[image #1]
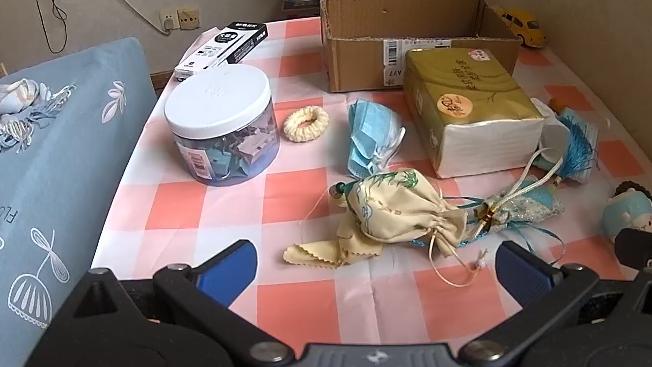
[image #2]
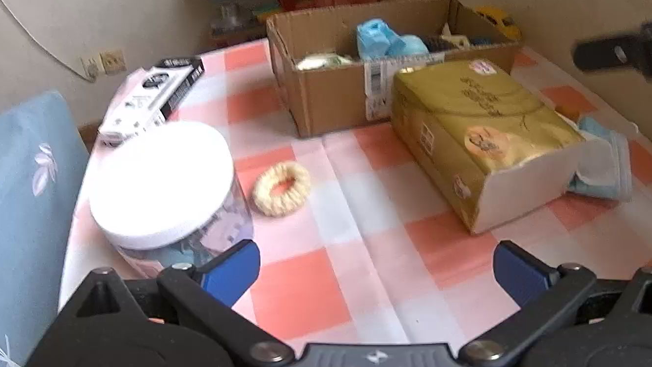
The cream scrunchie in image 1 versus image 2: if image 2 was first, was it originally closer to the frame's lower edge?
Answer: Yes
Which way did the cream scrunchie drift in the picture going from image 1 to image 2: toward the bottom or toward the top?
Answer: Toward the bottom
